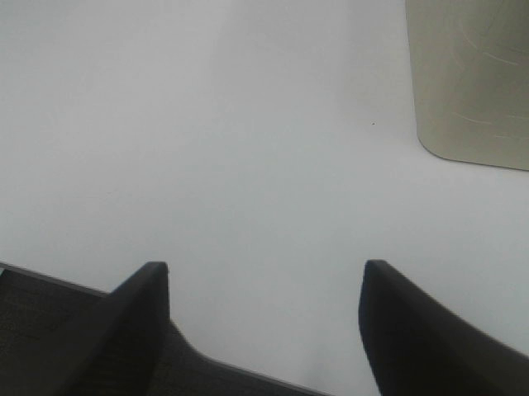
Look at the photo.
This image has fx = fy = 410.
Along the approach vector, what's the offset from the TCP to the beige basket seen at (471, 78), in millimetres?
249 mm
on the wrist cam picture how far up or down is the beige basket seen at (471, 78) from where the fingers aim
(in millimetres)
up: 30 mm
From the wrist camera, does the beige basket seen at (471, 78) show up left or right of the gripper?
right
